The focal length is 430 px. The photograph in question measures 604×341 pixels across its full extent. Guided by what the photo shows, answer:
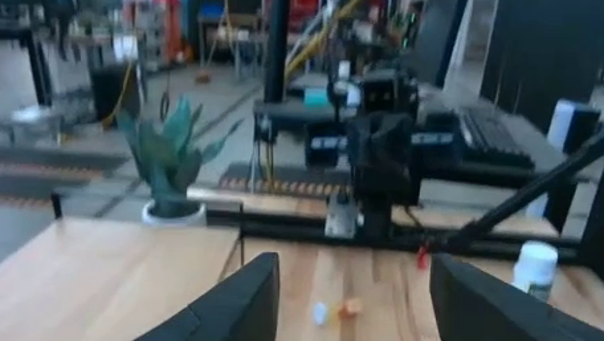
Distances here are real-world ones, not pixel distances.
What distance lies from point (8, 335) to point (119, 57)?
168.84 inches

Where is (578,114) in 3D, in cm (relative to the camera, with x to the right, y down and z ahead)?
(101.6, -20.5, 154.5)

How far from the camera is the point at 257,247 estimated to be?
2.295 feet

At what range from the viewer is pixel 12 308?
0.326 meters

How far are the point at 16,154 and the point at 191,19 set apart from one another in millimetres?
2344

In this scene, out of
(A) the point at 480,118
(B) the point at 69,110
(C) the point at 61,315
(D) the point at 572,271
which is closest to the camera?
(C) the point at 61,315

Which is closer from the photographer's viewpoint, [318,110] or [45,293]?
[45,293]

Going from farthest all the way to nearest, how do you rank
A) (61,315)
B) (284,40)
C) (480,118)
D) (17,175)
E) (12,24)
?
(12,24), (17,175), (480,118), (284,40), (61,315)

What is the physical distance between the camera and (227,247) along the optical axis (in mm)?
420

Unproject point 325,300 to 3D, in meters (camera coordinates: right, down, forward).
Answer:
(0.032, 0.177, 0.574)

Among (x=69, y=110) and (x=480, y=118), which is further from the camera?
(x=69, y=110)

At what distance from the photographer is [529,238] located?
2.354 ft

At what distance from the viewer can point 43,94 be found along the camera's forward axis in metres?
3.966

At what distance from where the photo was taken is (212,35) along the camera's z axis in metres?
4.968

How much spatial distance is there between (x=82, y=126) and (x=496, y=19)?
13.390 ft

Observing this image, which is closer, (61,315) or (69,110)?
(61,315)

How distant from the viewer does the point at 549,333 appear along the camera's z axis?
2.45 inches

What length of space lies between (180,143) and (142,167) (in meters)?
0.065

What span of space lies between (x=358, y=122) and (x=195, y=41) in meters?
4.864

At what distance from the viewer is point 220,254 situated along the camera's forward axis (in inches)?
16.01

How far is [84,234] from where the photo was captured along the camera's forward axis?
436 mm

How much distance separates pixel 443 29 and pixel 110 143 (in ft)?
11.486

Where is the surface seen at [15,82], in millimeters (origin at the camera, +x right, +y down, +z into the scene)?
(-2653, -805, 4093)
